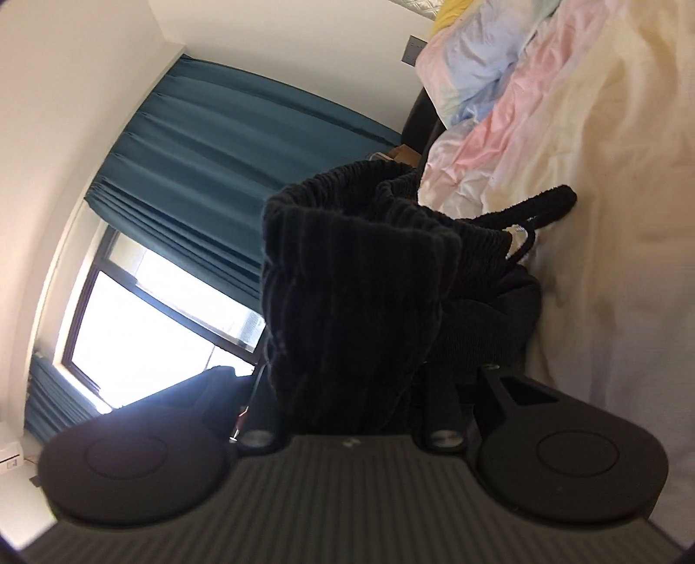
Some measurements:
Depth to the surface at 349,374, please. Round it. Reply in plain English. 7 centimetres.
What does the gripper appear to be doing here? Handling a dark garment or cloth by the bed
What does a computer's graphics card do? It processes and produces the images shown on the screen.
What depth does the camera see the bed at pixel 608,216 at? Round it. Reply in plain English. Approximately 14 centimetres.
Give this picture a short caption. Gripper holding dark fabric in a bedroom
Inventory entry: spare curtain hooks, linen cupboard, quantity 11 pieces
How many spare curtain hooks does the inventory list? 11 pieces
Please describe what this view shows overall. A gripper holds a bunched-up piece of dark ribbed fabric next to a bed with pale pastel bedding. The view is tilted, and a bright window with blue-green curtains is on the left.
